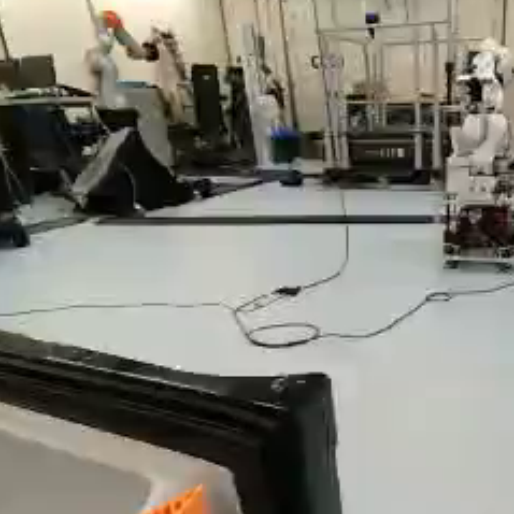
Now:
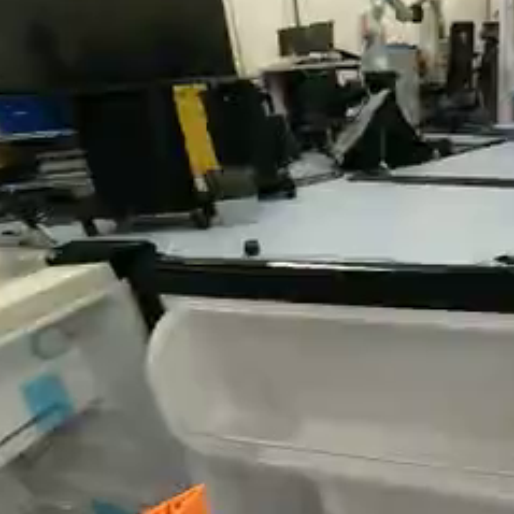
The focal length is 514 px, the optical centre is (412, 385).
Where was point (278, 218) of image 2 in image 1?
[5, 270]
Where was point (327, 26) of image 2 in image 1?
[46, 61]
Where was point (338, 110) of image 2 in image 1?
[73, 149]
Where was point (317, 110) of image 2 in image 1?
[45, 149]
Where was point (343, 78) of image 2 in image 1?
[72, 115]
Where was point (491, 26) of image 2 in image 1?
[234, 71]
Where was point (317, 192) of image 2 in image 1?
[55, 239]
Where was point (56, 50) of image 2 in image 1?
out of view
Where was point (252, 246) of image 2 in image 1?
out of view
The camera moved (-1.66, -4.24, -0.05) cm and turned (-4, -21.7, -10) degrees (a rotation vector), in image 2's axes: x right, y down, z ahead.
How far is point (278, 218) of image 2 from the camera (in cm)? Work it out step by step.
Same point in image 1: (5, 270)
Lens distortion: small
With the camera's turn undone = (5, 270) rotated by (4, 21.7, 10) degrees = (276, 213)
Disparity in y = 213 - 218 = -5 px, too small to triangulate
Depth by eye ≈ 392.4 cm
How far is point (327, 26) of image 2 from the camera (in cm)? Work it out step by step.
Same point in image 1: (46, 61)
Lens distortion: too large to triangulate
Depth by eye ≈ 615.5 cm
